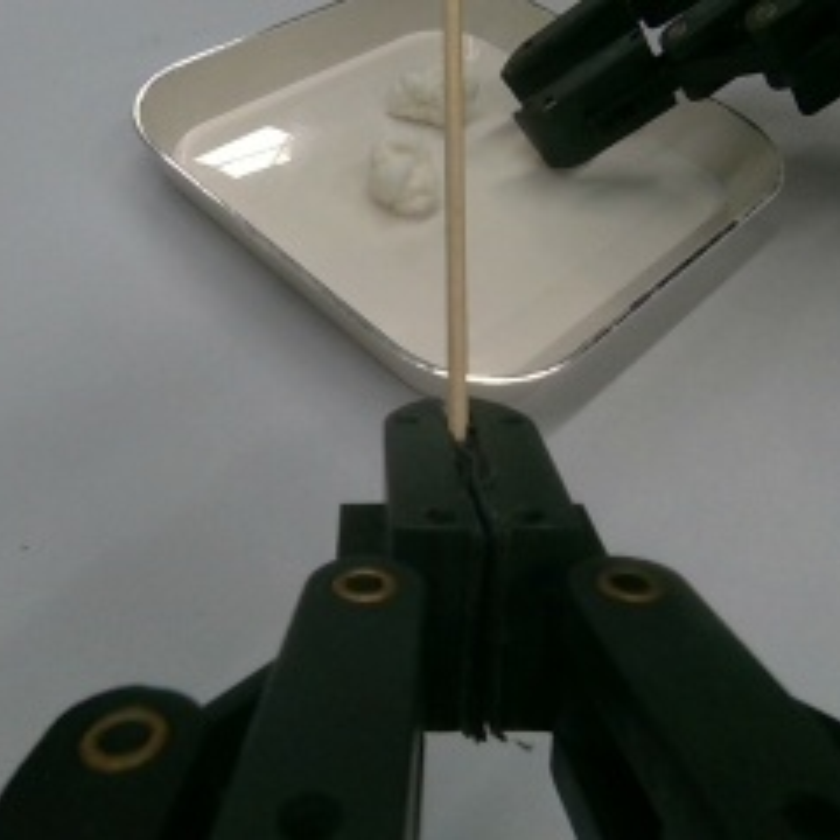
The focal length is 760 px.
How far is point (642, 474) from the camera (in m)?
0.176
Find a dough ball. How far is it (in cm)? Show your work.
Location: (404, 166)
Edges: (404, 138), (404, 215)
Apparent span = 215 - 138 = 77 px
True span ≈ 2.2 cm
Depth = focal length * true span / apparent span = 760 * 2.2 / 77 = 21.7 cm
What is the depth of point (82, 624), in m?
0.147
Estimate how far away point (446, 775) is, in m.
0.136
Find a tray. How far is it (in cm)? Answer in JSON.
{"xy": [264, 120], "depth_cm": 24.1}
